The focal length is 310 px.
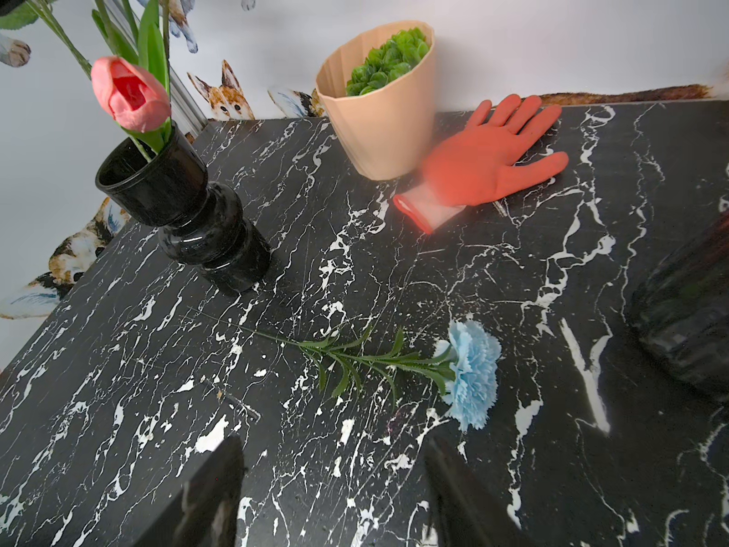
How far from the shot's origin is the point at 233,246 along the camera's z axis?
1.124 ft

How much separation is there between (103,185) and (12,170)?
43.6cm

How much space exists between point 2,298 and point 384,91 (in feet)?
2.384

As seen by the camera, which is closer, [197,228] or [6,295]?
[197,228]

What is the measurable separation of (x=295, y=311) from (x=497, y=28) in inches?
15.64

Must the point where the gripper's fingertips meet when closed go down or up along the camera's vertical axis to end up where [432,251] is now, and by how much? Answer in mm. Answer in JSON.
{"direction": "up", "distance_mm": 73}

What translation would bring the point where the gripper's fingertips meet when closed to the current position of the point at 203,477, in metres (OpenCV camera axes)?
(-0.029, -0.006, -0.025)

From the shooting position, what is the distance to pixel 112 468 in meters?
0.307

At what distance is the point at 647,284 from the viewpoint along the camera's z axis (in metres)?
0.245

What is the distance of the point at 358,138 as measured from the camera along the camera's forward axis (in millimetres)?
356

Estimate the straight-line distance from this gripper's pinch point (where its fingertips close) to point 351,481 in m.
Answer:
0.187

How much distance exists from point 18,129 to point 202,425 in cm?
58.6

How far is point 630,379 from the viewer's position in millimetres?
239

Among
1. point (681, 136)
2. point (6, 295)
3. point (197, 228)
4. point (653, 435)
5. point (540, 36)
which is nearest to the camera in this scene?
point (653, 435)

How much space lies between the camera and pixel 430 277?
1.057 ft

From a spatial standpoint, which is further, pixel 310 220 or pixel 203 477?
pixel 310 220

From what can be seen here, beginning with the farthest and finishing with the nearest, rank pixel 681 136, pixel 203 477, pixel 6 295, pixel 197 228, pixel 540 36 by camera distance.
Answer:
pixel 6 295 → pixel 540 36 → pixel 681 136 → pixel 197 228 → pixel 203 477

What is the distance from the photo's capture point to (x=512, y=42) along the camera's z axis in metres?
0.394

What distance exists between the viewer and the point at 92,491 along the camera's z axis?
30.0cm

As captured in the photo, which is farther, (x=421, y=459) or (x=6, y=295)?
(x=6, y=295)

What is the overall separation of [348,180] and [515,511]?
0.371 metres

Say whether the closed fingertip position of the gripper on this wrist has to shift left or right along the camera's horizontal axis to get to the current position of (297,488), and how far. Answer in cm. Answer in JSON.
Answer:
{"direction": "left", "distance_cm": 4.9}

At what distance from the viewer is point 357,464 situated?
25.3 centimetres

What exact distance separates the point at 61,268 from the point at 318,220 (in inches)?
22.13

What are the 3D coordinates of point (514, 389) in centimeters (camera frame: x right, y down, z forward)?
(11.6, 8.6, 25.4)

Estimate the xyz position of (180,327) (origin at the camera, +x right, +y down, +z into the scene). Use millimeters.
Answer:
(-246, 67, 383)

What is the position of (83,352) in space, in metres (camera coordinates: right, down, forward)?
(-0.419, 0.110, 0.413)
